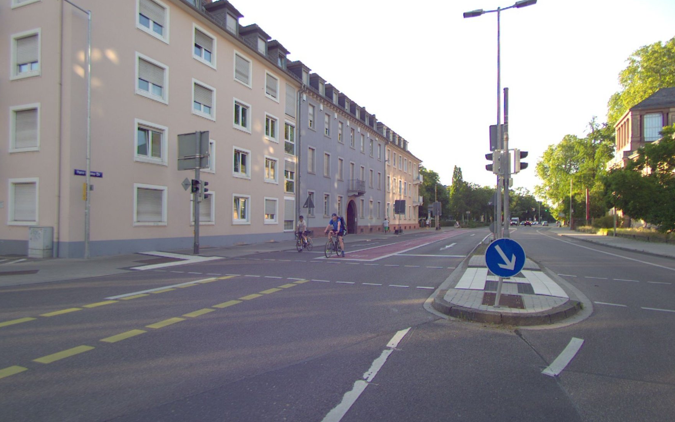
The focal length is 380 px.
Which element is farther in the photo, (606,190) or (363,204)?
(363,204)

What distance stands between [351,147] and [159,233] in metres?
24.9

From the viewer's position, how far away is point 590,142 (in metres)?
78.2

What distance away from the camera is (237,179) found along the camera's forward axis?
22.0 m

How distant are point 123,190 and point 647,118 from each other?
211 feet

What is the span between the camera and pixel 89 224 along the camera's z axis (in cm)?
1393

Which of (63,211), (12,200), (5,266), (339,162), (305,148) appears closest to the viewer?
(5,266)

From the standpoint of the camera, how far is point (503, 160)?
967 centimetres

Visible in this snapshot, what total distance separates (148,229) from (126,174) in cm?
247

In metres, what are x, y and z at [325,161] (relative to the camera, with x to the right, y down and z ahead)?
(-1.07, -4.20, 33.64)

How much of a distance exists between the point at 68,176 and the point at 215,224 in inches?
313

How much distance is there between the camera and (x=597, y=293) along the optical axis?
7.83 metres

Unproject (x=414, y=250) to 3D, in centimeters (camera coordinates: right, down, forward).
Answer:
(340, 170, 1698)

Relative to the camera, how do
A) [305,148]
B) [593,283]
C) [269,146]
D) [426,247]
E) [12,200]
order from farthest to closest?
[305,148]
[269,146]
[426,247]
[12,200]
[593,283]

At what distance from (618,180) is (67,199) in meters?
34.2

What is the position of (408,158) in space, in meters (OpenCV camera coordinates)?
(11.17, -8.04, 60.59)

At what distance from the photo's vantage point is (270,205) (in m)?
25.5

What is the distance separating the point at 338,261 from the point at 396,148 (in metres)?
43.8

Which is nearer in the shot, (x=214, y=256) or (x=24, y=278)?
(x=24, y=278)

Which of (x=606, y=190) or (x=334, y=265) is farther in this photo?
(x=606, y=190)

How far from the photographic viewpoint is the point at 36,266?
1076 centimetres

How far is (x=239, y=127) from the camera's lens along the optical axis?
2223 centimetres

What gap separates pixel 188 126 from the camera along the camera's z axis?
60.4 ft
